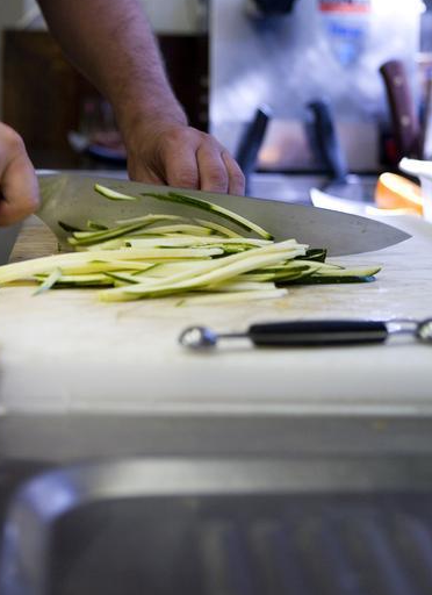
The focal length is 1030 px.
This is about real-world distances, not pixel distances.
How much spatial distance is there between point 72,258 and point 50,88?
2.20 metres

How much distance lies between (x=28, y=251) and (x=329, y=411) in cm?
49

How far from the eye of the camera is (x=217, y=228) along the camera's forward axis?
1.01 meters

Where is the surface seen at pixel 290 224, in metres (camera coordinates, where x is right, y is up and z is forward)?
(0.07, 0.07, 1.03)

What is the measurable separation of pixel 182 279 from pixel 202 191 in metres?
0.27

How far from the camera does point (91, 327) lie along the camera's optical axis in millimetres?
705

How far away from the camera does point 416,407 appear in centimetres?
66

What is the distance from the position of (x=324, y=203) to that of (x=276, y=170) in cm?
109

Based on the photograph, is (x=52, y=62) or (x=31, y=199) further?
(x=52, y=62)

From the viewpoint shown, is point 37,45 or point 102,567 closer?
point 102,567

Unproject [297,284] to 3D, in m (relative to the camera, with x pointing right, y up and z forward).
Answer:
(0.07, 0.01, 0.90)

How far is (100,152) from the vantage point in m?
2.45

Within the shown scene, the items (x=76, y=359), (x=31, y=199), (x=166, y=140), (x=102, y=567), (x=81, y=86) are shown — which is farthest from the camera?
(x=81, y=86)

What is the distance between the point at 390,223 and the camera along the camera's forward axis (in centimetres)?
124

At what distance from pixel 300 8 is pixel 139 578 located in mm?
2113

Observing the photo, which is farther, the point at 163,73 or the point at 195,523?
the point at 163,73

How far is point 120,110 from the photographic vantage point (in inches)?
54.6

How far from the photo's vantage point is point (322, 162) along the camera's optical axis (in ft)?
7.75

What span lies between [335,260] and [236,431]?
45 cm

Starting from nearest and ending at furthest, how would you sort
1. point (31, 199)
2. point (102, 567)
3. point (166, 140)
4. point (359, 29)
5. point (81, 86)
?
point (102, 567), point (31, 199), point (166, 140), point (359, 29), point (81, 86)

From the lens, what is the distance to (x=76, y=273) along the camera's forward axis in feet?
2.73

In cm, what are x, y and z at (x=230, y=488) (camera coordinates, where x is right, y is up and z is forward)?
(1, -10, 55)

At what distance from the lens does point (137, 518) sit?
52cm
